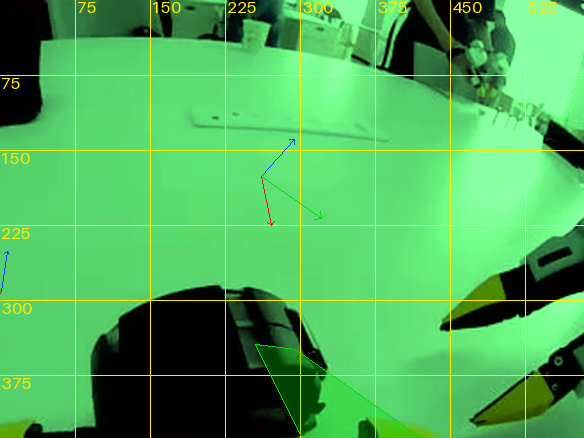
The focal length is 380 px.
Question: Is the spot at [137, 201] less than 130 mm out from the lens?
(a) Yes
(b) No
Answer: b

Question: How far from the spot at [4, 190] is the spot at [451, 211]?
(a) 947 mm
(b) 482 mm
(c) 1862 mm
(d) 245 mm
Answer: b

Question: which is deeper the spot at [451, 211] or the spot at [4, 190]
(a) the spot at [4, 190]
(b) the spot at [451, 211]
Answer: b

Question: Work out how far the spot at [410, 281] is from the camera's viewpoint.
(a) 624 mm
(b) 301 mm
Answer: b

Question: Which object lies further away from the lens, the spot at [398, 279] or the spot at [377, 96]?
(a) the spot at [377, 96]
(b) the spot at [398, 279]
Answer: a

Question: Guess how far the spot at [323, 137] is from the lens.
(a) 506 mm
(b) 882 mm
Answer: a

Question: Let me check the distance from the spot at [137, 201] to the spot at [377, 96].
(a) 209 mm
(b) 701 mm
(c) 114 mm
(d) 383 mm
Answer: b

